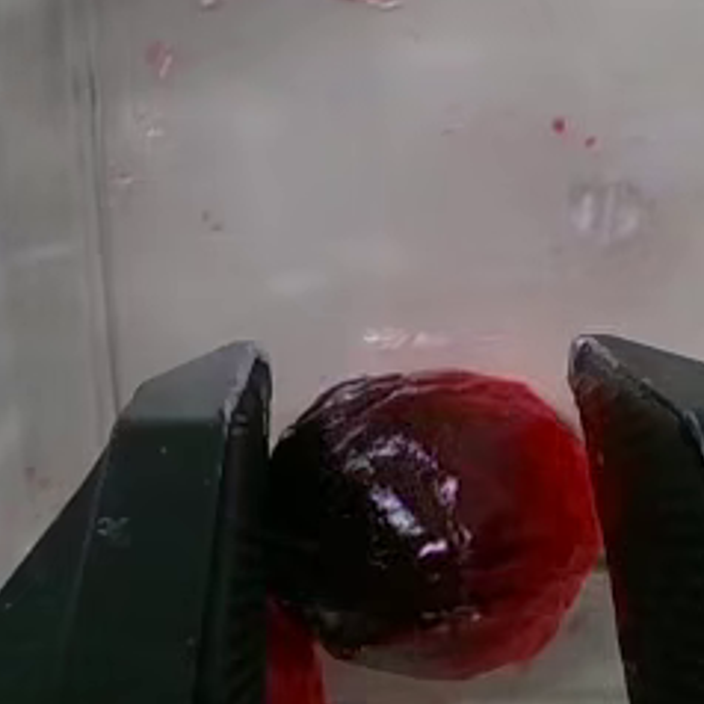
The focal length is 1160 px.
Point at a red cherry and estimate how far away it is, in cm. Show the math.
Position in the image: (433, 539)
Edges: (433, 374), (433, 675)
Size in pixels = 675 − 374 = 301 px
Actual size ≈ 2.5 cm
Depth = focal length × actual size ÷ size in pixels = 1160 × 2.5 ÷ 301 = 9.6 cm
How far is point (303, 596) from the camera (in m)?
0.09
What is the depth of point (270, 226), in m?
0.12
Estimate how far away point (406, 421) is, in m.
0.10
